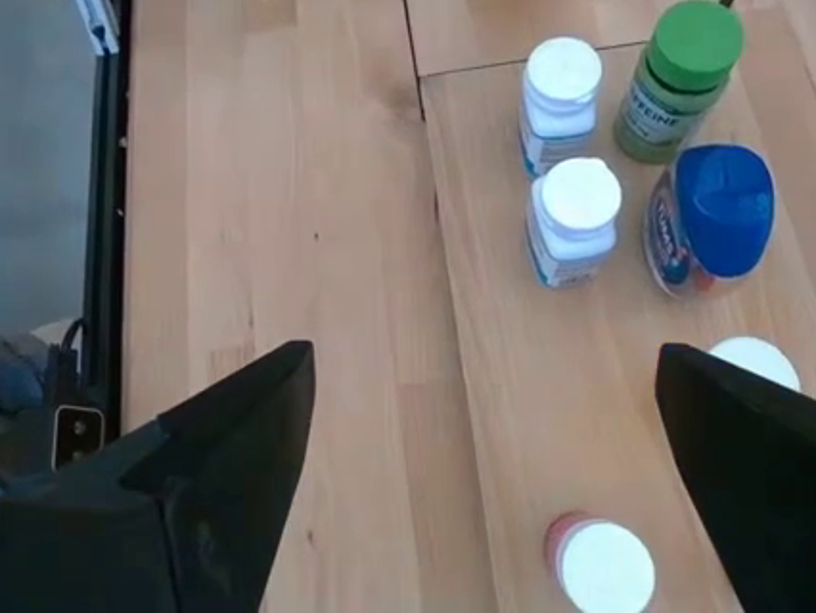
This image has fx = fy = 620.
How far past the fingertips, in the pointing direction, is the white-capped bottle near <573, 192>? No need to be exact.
Roughly 21 cm ahead of the tips.

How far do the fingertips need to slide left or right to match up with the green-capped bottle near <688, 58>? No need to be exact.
Looks like 12 cm right.

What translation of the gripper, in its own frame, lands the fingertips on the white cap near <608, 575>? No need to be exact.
It's 7 cm right, 16 cm down and 10 cm forward.

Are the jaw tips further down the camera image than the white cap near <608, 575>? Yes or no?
No.

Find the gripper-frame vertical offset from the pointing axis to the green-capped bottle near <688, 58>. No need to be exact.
It's 4 cm up in the gripper's frame.

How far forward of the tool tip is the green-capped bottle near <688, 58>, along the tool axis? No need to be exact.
Still 23 cm.

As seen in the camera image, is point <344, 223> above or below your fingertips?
In the camera image, point <344, 223> is above the fingertips.

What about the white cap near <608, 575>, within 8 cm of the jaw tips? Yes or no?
No

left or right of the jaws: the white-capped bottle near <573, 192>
For the white-capped bottle near <573, 192>, it's right.

